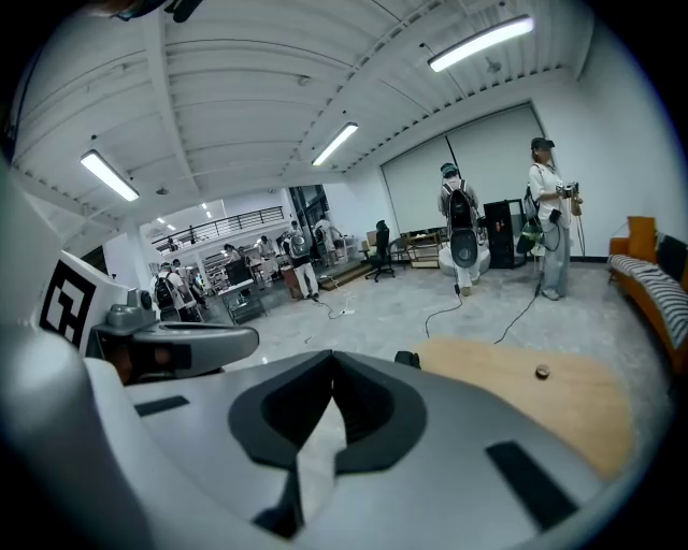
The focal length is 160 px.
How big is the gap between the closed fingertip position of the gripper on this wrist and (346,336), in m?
1.753

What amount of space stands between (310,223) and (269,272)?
2276 millimetres

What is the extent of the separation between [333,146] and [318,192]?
10.498 feet

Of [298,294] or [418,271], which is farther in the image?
[298,294]

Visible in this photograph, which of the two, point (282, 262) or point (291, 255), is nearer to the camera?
point (291, 255)

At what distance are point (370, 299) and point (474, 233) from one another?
166.7cm

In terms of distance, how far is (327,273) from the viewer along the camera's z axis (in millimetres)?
4062

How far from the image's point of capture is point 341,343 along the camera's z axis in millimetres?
1655

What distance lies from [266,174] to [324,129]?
1.602 m

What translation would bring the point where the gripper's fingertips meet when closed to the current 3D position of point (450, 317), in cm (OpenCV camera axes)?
(120.8, 38.4, 134.1)

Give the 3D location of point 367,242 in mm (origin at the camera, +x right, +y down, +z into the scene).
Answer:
(936, -964, 4619)

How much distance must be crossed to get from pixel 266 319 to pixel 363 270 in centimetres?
249.5

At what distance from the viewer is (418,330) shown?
146.0 centimetres

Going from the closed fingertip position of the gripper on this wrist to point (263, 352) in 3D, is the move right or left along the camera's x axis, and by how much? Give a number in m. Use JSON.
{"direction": "left", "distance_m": 0.871}

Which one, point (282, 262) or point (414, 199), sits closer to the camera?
point (414, 199)

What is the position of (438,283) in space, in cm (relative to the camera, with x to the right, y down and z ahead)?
(159.4, 12.0, 226.4)

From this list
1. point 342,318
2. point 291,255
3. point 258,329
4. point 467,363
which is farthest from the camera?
point 291,255

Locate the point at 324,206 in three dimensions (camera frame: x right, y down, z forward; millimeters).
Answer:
(-372, -2375, 5365)

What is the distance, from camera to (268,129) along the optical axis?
1.712m

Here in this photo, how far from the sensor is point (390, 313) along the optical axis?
1.927m

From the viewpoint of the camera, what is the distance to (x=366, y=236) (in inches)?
180.69

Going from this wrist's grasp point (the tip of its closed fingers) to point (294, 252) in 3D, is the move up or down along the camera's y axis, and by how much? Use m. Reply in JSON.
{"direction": "up", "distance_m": 0.473}

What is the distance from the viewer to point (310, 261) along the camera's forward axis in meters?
3.209

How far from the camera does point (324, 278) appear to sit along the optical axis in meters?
3.865

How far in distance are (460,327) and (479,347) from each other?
0.894 meters

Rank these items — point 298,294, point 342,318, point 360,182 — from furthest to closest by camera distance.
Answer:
1. point 360,182
2. point 298,294
3. point 342,318

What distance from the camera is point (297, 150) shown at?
8.221 ft
